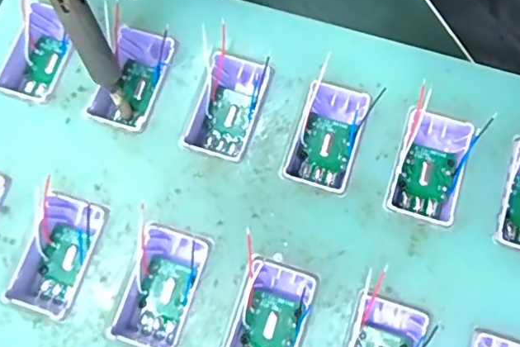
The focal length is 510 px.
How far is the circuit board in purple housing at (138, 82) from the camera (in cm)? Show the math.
Endpoints: (149, 32), (113, 127)
Real span ≈ 3.3 cm
Span in pixels = √((149 − 113)² + (127 − 32)²) = 102 px
Depth = focal length × real span / span in pixels = 510 × 3.3 / 102 = 16.5 cm
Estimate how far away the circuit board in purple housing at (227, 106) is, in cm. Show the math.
Endpoints: (244, 58), (211, 154)
Real span ≈ 3.2 cm
Span in pixels = √((244 − 211)² + (154 − 58)²) = 102 px
Depth = focal length × real span / span in pixels = 510 × 3.2 / 102 = 16.0 cm
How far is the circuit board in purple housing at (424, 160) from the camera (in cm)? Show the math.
Endpoints: (445, 116), (417, 218)
Real span ≈ 3.2 cm
Span in pixels = √((445 − 417)² + (218 − 116)²) = 106 px
Depth = focal length × real span / span in pixels = 510 × 3.2 / 106 = 15.4 cm
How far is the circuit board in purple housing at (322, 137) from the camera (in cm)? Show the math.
Endpoints: (343, 86), (312, 186)
Real span ≈ 3.2 cm
Span in pixels = √((343 − 312)² + (186 − 86)²) = 105 px
Depth = focal length × real span / span in pixels = 510 × 3.2 / 105 = 15.5 cm
